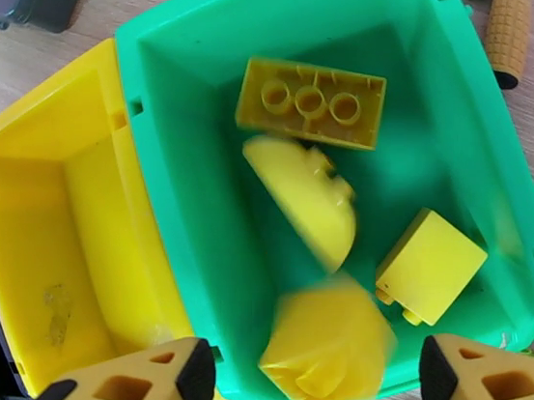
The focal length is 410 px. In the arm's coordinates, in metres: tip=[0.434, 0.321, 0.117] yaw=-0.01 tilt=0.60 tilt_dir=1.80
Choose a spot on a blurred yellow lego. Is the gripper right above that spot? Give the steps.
Blurred yellow lego: at (328, 345)
Where the gripper would land: (338, 308)
Error right in the picture ~ -0.002 m
Error up in the picture ~ -0.011 m
Picture right, in the arm's axes = (cos(yaw), sin(yaw)) = (cos(-0.01), sin(-0.01)) = (1.000, -0.010)
Picture up, in the arm's axes = (-sin(yaw), cos(yaw)) = (0.010, 1.000)
Move = error right * picture right + error up * picture up = -0.002 * (1.000, -0.010) + (-0.011) * (0.010, 1.000) = (-0.002, -0.011) m
New position = tip + move = (0.434, 0.321) + (-0.002, -0.011) = (0.432, 0.310) m
Distance to move = sqrt((-0.002)**2 + (-0.011)**2) = 0.011 m
Lined up (within 0.02 m)? 0.011 < 0.02, so yes
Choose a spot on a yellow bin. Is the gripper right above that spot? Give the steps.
Yellow bin: at (38, 240)
Where the gripper would land: (338, 308)
Error right in the picture ~ -0.169 m
Error up in the picture ~ 0.012 m
Picture right, in the arm's axes = (cos(yaw), sin(yaw)) = (cos(-0.01), sin(-0.01)) = (1.000, -0.010)
Picture up, in the arm's axes = (-sin(yaw), cos(yaw)) = (0.010, 1.000)
Move = error right * picture right + error up * picture up = -0.169 * (1.000, -0.010) + 0.012 * (0.010, 1.000) = (-0.169, 0.014) m
New position = tip + move = (0.434, 0.321) + (-0.169, 0.014) = (0.265, 0.335) m
Distance to move = sqrt((-0.169)**2 + 0.014**2) = 0.170 m
Lined up (within 0.02 m)? 0.170 >= 0.02, so no
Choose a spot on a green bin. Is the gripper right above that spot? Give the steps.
Green bin: at (191, 171)
Where the gripper would land: (338, 308)
Error right in the picture ~ -0.053 m
Error up in the picture ~ 0.049 m
Picture right, in the arm's axes = (cos(yaw), sin(yaw)) = (cos(-0.01), sin(-0.01)) = (1.000, -0.010)
Picture up, in the arm's axes = (-sin(yaw), cos(yaw)) = (0.010, 1.000)
Move = error right * picture right + error up * picture up = -0.053 * (1.000, -0.010) + 0.049 * (0.010, 1.000) = (-0.053, 0.050) m
New position = tip + move = (0.434, 0.321) + (-0.053, 0.050) = (0.381, 0.371) m
Distance to move = sqrt((-0.053)**2 + 0.050**2) = 0.073 m
Lined up (within 0.02 m)? 0.073 >= 0.02, so no
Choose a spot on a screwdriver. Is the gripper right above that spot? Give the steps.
Screwdriver: at (507, 17)
Where the gripper would land: (338, 308)
Error right in the picture ~ 0.082 m
Error up in the picture ~ 0.123 m
Picture right, in the arm's axes = (cos(yaw), sin(yaw)) = (cos(-0.01), sin(-0.01)) = (1.000, -0.010)
Picture up, in the arm's axes = (-sin(yaw), cos(yaw)) = (0.010, 1.000)
Move = error right * picture right + error up * picture up = 0.082 * (1.000, -0.010) + 0.123 * (0.010, 1.000) = (0.083, 0.122) m
New position = tip + move = (0.434, 0.321) + (0.083, 0.122) = (0.517, 0.443) m
Distance to move = sqrt(0.083**2 + 0.122**2) = 0.148 m
Lined up (within 0.02 m)? 0.148 >= 0.02, so no
